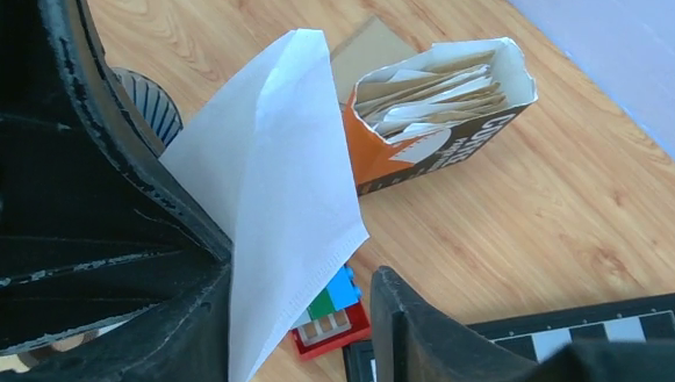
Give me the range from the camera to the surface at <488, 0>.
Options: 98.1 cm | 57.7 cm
57.7 cm
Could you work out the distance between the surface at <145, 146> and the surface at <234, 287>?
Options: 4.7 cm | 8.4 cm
4.7 cm
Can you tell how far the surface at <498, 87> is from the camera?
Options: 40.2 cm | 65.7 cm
40.2 cm
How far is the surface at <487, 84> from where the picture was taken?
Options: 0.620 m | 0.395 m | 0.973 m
0.395 m
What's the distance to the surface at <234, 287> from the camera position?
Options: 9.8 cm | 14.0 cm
14.0 cm
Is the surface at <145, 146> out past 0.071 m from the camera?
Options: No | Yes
Yes
